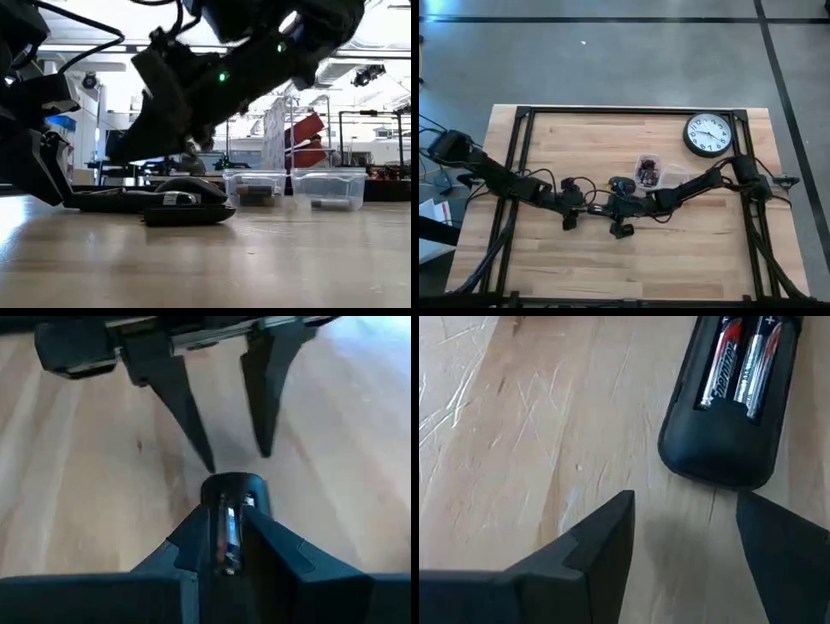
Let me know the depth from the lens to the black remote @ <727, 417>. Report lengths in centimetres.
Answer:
11.1 cm
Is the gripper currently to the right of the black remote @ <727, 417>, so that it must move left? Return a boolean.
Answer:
false
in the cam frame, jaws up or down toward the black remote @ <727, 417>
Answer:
up
